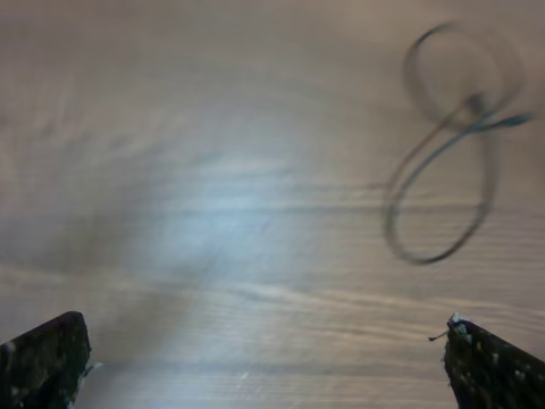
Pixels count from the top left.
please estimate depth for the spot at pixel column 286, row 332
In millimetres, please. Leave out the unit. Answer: 358
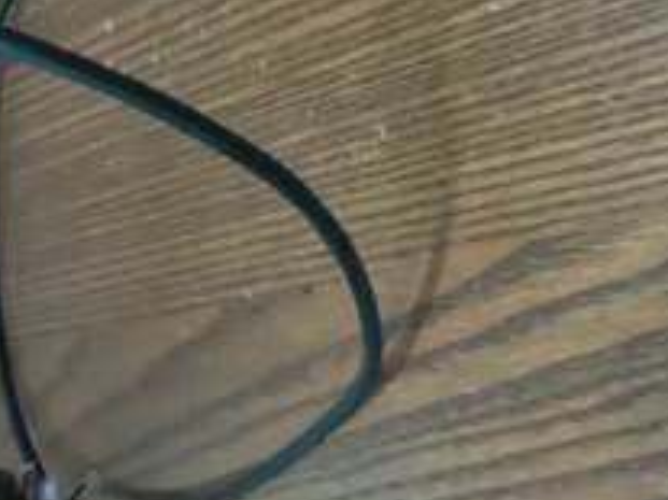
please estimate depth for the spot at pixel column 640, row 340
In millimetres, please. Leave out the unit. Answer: 197
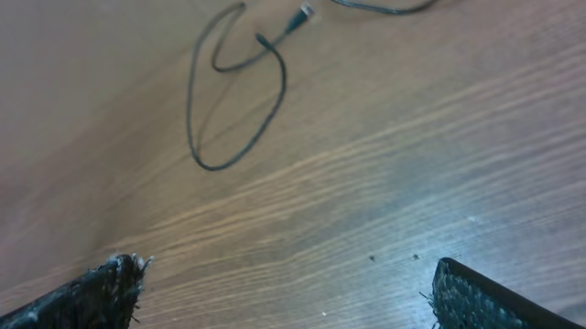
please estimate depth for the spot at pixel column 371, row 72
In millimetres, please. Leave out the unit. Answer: 314
